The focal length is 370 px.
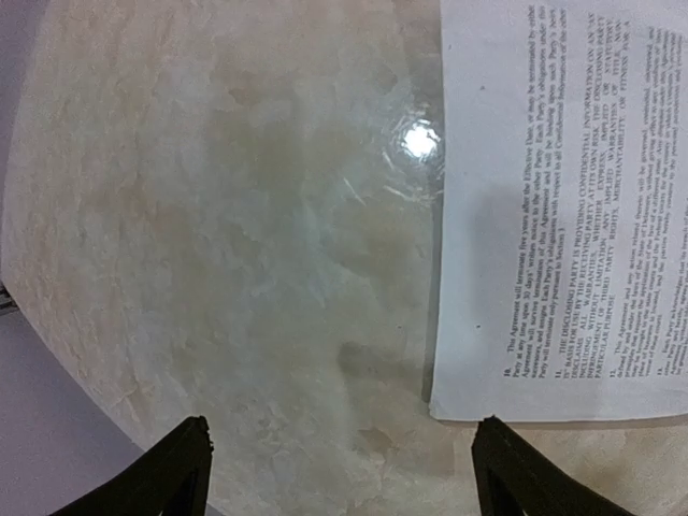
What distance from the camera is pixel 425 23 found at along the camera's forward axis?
0.470ft

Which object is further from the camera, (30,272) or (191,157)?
(30,272)

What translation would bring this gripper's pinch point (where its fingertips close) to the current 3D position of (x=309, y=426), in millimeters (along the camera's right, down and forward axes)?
(-20, 52, 110)

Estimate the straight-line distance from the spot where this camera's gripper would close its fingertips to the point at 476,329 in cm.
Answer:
9.2

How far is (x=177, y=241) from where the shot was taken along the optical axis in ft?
0.689

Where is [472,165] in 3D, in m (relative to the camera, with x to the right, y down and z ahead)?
(0.054, -0.036, 0.143)

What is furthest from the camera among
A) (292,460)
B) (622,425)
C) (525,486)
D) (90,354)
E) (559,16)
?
(90,354)

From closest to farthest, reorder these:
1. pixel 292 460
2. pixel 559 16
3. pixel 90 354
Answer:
pixel 559 16 < pixel 292 460 < pixel 90 354

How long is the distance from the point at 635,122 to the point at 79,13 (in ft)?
1.329

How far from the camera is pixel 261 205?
0.187 metres

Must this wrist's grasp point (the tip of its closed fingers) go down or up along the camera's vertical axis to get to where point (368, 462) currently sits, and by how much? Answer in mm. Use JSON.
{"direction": "down", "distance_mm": 73}

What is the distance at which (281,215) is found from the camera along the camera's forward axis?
0.604 ft

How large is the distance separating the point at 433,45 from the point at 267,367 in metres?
0.191

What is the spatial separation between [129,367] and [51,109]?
9.55 inches

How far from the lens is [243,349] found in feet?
0.680

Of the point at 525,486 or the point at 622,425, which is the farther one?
the point at 622,425

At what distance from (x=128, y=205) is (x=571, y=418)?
0.298 meters

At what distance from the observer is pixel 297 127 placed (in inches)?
6.80

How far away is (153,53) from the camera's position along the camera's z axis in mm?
195

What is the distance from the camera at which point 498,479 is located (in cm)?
7.6

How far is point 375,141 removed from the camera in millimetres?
162

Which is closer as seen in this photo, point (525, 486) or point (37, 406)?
point (525, 486)

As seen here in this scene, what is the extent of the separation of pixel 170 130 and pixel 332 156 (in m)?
0.109

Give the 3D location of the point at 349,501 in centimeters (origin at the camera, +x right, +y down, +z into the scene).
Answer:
(0.6, 16.6, 20.5)

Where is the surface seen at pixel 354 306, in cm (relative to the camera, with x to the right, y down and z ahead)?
(0.6, 2.7, 17.9)

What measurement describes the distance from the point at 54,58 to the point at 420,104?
1.103 ft

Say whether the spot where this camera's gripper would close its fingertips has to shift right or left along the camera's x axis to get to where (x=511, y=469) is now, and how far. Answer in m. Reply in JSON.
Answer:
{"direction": "right", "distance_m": 0.040}
